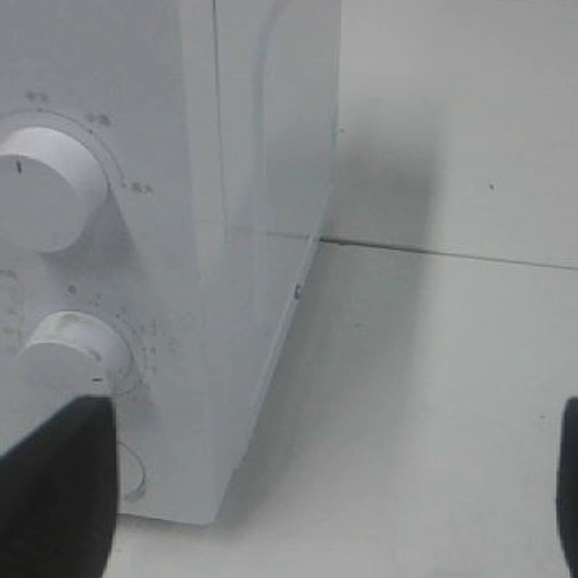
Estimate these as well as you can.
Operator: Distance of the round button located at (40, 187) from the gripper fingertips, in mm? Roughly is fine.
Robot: I'd put it at 170 mm.
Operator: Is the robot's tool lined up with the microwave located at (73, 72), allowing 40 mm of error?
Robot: no
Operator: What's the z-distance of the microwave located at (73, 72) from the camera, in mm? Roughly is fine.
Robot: Roughly 250 mm from the viewpoint.
